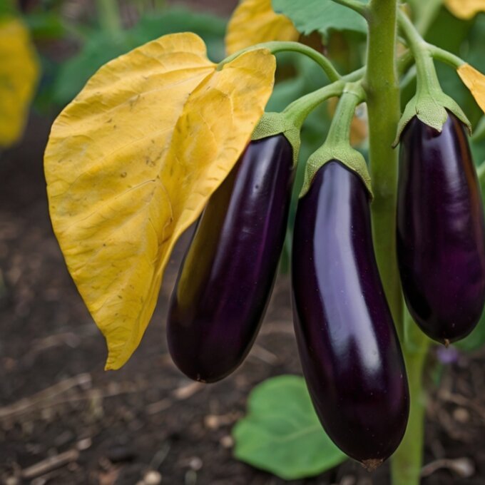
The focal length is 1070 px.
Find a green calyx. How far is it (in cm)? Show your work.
Pixel: (425, 87)
Edge pixels: (401, 12), (436, 129)
Span in the image = √((436 - 401)² + (129 - 12)²) = 122 px
Real span ≈ 6.7 cm
Distance from the camera = focal length · real span / span in the image = 1070 · 6.7 / 122 = 58.8 cm
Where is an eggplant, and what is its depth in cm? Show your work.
Pixel: (346, 320)
Edge pixels: (322, 167), (370, 466)
Span in the image = √((370 - 322)² + (466 - 167)²) = 303 px
Real span ≈ 15.5 cm
Distance from the camera = focal length · real span / span in the image = 1070 · 15.5 / 303 = 54.7 cm
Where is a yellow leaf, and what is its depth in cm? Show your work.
Pixel: (145, 171)
Edge pixels: (107, 366), (200, 39)
Span in the image = √((200 - 107)² + (366 - 39)²) = 340 px
Real span ≈ 18.0 cm
Distance from the camera = focal length · real span / span in the image = 1070 · 18.0 / 340 = 56.6 cm
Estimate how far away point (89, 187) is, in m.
0.572
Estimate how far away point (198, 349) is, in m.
0.565
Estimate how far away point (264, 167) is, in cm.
56.6
